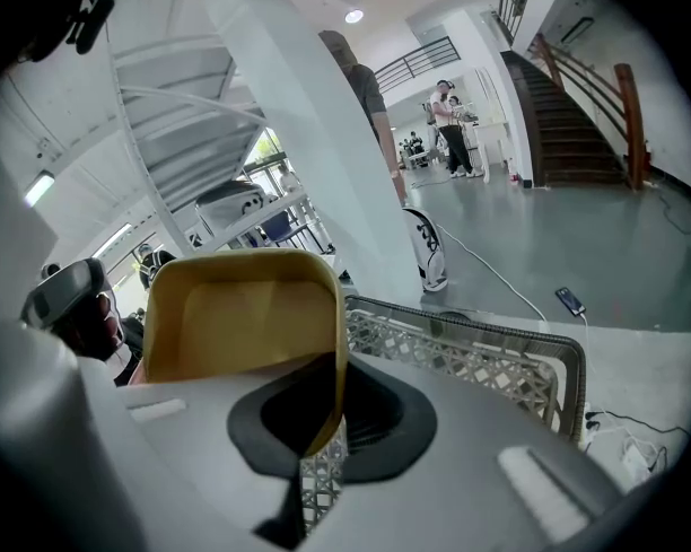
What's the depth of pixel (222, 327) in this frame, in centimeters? 13.6 centimeters
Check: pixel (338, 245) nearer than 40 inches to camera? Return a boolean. true
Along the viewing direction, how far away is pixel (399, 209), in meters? 0.646 meters
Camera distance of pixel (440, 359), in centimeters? 29.4 centimeters
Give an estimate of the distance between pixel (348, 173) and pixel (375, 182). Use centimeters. 12.9 centimeters
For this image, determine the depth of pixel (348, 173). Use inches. 17.4 inches
